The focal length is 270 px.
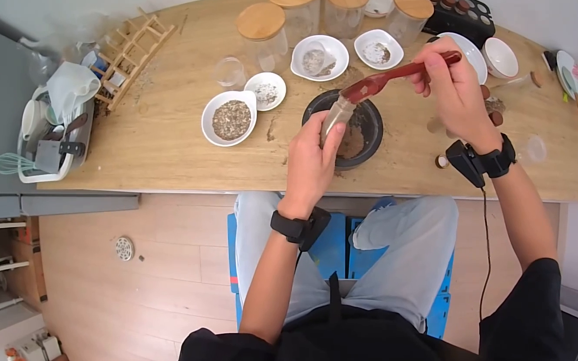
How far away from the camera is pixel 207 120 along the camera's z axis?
20.77 inches

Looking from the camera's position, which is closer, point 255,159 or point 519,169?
point 519,169

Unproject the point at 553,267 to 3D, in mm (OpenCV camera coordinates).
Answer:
(358, 112, 212)

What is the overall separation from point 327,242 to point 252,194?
1.810ft

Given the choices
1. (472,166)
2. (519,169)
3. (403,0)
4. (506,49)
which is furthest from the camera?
(506,49)

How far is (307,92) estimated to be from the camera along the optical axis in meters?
0.541

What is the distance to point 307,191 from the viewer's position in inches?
13.90

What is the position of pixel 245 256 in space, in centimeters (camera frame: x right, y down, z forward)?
(-9.8, 16.7, 57.5)

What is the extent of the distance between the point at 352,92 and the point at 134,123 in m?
0.531

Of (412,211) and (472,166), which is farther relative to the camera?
(412,211)

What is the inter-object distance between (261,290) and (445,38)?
38.7cm

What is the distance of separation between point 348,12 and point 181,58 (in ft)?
1.338

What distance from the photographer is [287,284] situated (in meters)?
0.368

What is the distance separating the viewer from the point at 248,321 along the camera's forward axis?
34.2cm

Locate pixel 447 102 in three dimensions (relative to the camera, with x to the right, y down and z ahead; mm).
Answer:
(157, -82, 227)

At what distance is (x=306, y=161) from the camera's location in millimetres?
348

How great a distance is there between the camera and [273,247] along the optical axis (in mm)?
362

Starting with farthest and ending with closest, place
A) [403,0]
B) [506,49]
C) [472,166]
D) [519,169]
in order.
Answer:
1. [506,49]
2. [403,0]
3. [472,166]
4. [519,169]

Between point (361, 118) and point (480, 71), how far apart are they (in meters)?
0.331

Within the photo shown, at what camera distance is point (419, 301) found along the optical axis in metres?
0.505

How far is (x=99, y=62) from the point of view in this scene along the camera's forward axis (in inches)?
22.46

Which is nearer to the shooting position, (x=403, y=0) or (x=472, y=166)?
(x=472, y=166)

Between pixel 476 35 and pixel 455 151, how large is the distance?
17.19 inches
